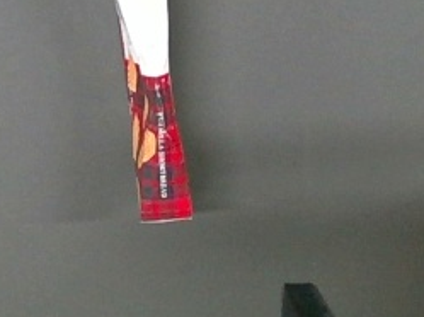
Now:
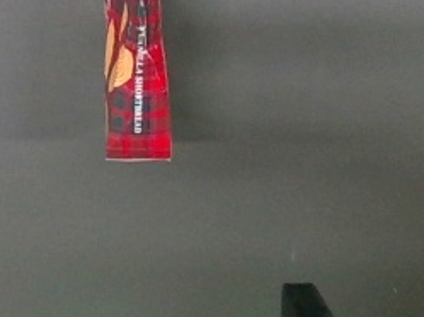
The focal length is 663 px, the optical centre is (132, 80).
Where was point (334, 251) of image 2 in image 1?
[343, 298]
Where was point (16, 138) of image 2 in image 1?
[64, 221]
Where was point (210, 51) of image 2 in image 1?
[217, 134]
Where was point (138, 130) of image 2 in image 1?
[164, 195]
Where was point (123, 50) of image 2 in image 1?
[147, 133]
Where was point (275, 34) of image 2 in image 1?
[267, 115]
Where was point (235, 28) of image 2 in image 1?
[235, 113]
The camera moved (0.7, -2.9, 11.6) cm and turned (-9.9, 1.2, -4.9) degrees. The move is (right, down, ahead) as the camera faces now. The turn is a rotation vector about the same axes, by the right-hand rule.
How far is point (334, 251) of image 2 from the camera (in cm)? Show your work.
Match in image 1: (343, 298)
Lens distortion: small
With the camera's turn undone = (343, 298) rotated by (9.9, -1.2, 4.9) degrees = (306, 192)
Disparity in y = 192 - 251 = -59 px
Pixels from centre = 192 - 80 = 112 px
Depth = (focal length * move down - pixels from centre * move ahead) / disparity = (663 * (-2.9) - 112 * 11.6) / (-59) = (-1922.7 - 1299.2) / (-59) = -3221.9 / (-59) = 54.6 cm
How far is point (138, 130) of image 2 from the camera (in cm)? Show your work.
Match in image 1: (164, 195)
Lens distortion: small
With the camera's turn undone = (164, 195) rotated by (9.9, -1.2, 4.9) degrees = (145, 81)
Disparity in y = 81 - 130 = -49 px
Pixels from centre = 81 - 80 = 1 px
Depth = (focal length * move down - pixels from centre * move ahead) / disparity = (663 * (-2.9) - 1 * 11.6) / (-49) = (-1922.7 - 11.6) / (-49) = -1934.3 / (-49) = 39.5 cm
